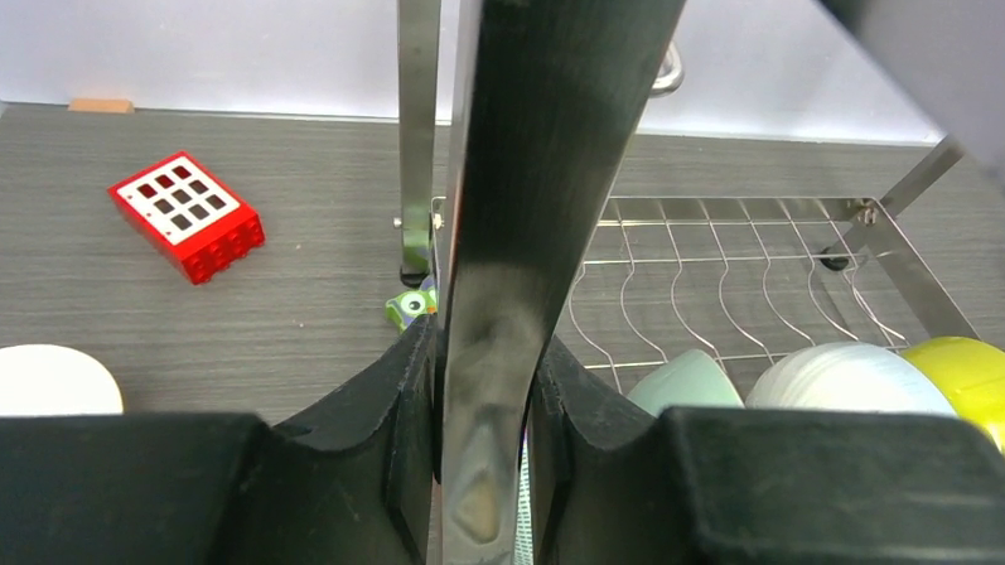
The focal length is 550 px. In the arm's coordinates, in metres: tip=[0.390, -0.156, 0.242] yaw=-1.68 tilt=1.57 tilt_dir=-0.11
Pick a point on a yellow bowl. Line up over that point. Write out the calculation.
Yellow bowl: at (969, 368)
Where the gripper would land: (431, 535)
Gap right in the image ≈ 0.259 m
Gap up in the image ≈ 0.051 m
Image right, in the arm's axes = (cos(yaw), sin(yaw)) = (cos(-1.68), sin(-1.68)) = (-0.109, -0.994)
Image up, in the arm's axes = (-sin(yaw), cos(yaw)) = (0.994, -0.109)
Move = gap right × image right + gap up × image up = 0.259 × (-0.109, -0.994) + 0.051 × (0.994, -0.109) = (0.022, -0.263) m
Goal = tip + move = (0.390, -0.156) + (0.022, -0.263) = (0.412, -0.419) m
Distance to move = √(0.022² + (-0.263)²) = 0.264 m
Lined up before the move (within 0.02 m)? 0.264 ≥ 0.02, so no
